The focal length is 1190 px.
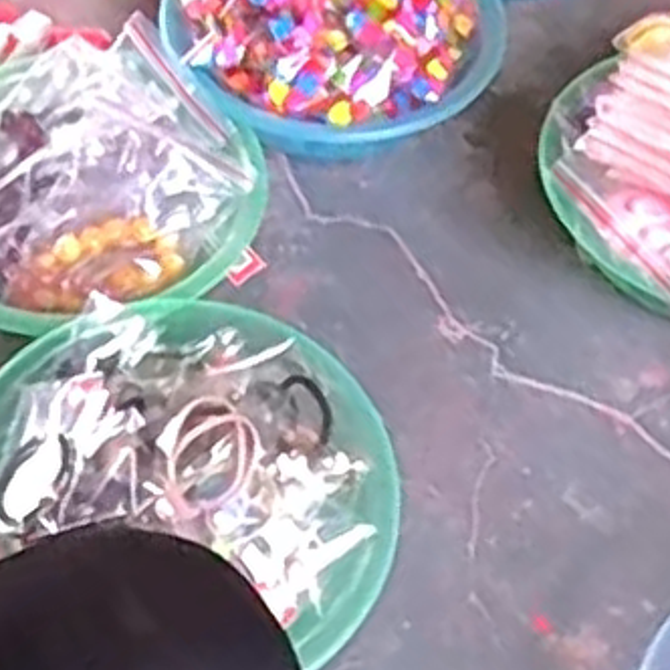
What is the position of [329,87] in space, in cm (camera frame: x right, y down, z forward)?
(-0.4, -16.5, 79.8)

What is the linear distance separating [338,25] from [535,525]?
1.176 feet

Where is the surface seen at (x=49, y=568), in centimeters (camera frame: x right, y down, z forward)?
(-10.0, 8.1, 41.0)

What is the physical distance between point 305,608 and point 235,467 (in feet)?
0.27

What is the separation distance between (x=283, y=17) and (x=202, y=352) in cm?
25.6

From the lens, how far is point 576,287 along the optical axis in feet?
2.65

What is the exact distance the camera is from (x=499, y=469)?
730 millimetres

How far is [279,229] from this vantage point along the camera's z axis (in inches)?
32.62

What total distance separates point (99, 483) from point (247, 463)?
3.14 inches

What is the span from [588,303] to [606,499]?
14.4 cm

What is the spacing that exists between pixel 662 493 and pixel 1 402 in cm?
39.0

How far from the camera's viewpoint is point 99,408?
64.3 cm

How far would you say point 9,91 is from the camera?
79.8 centimetres

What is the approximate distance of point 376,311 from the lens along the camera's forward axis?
2.595 ft

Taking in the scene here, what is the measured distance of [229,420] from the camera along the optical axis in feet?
2.09

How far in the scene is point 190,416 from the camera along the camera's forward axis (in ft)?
2.07

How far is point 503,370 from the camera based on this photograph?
76.8 cm

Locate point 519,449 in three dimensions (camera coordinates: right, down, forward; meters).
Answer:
(0.111, 0.069, 0.738)
